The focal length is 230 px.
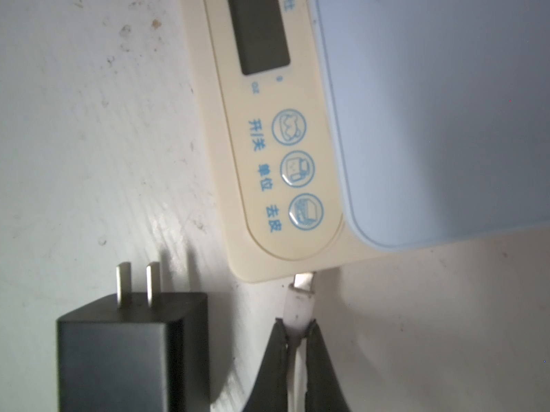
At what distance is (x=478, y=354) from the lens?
93 millimetres

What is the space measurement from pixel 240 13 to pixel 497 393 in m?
0.18

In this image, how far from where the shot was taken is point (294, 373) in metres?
0.09

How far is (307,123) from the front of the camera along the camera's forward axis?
8.0 centimetres

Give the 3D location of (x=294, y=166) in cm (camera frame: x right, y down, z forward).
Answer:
(0.7, -1.3, 8.1)

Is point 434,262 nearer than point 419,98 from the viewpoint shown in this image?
No

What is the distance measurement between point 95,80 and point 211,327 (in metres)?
0.12

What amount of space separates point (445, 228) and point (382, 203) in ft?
0.07

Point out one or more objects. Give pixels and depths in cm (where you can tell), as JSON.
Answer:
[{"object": "black charger", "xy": [130, 353], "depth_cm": 8.7}, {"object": "white charging cable", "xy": [300, 303]}, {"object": "electronic scale", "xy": [284, 160], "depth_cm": 8.2}]

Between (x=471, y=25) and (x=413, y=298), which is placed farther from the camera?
(x=413, y=298)

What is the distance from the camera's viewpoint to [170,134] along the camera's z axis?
0.11 m

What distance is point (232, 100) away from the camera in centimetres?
8.6

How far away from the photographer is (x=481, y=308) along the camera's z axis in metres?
0.09

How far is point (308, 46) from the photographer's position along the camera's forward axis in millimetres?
81

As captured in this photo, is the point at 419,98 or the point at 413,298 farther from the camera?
the point at 413,298

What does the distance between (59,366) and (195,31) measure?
12.4cm

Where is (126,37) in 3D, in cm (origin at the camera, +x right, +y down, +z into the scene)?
(-6.7, -7.2, 11.1)

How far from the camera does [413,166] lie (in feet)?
0.22
